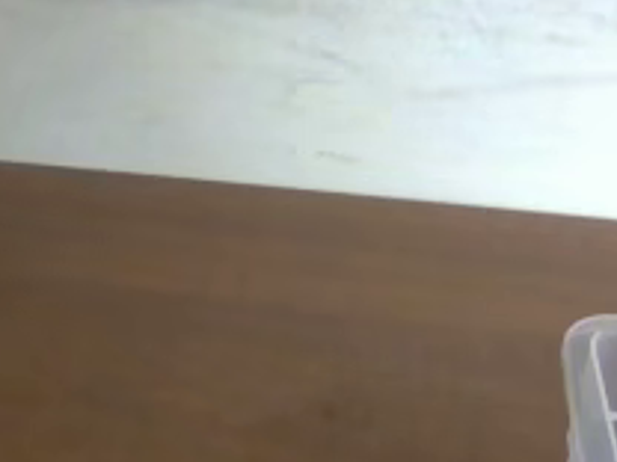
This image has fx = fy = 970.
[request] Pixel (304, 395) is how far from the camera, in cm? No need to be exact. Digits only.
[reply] 43
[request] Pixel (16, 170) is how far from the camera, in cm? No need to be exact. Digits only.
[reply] 64
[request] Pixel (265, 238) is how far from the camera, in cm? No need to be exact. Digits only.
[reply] 58
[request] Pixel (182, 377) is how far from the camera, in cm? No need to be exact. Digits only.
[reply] 44
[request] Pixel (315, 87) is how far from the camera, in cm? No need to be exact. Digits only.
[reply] 62
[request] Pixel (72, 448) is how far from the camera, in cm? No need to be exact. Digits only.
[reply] 38
